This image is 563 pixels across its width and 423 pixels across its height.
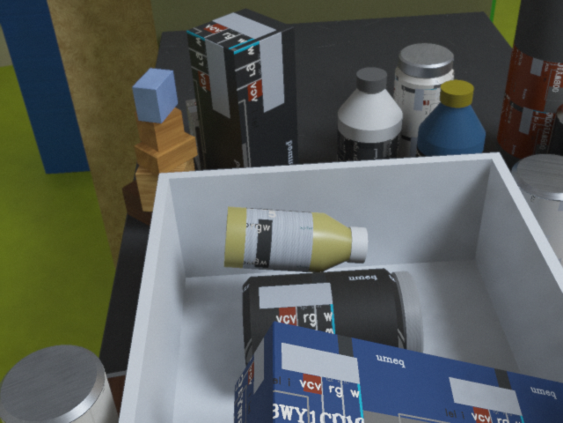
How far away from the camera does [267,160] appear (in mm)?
709

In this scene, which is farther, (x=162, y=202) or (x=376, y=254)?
(x=376, y=254)

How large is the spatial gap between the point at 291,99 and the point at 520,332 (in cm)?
31.0

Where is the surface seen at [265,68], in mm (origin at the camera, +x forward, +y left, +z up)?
(649, 15, 134)

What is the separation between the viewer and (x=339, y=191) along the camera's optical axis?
0.616m

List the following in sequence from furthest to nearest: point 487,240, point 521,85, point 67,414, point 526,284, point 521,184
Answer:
point 521,85
point 487,240
point 521,184
point 526,284
point 67,414

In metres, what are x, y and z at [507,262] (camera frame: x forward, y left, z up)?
(0.580, -0.189, -0.042)

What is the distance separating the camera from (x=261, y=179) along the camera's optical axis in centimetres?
60.4

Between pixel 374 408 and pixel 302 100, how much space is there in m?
0.630

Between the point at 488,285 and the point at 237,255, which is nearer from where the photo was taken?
the point at 237,255

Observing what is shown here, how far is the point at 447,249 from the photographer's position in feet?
2.179

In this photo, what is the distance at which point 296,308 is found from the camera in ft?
1.693

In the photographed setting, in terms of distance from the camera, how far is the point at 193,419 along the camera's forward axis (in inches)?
21.30

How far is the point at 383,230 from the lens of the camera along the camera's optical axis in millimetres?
646

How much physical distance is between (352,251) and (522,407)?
189 millimetres

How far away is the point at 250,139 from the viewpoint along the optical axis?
0.677 metres

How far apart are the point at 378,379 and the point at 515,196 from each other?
240 millimetres
